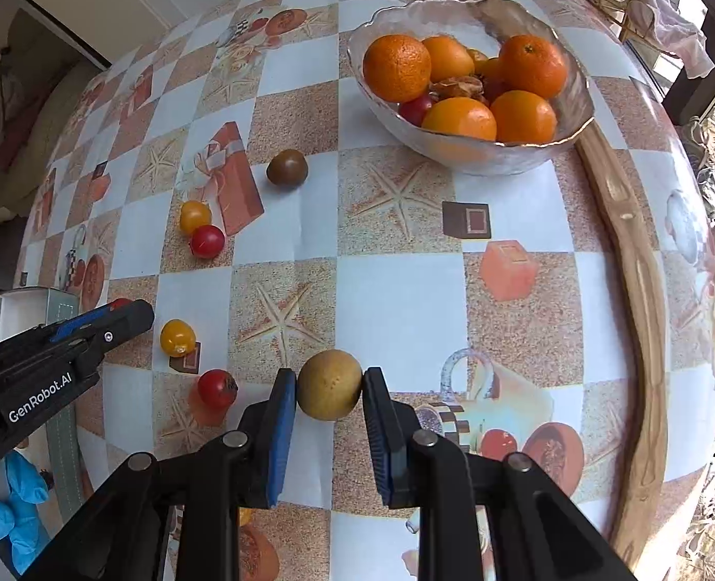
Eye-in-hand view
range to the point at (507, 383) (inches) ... 5
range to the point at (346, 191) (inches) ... 7
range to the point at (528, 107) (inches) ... 5
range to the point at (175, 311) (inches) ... 7
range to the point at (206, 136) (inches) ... 8
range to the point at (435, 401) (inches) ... 5
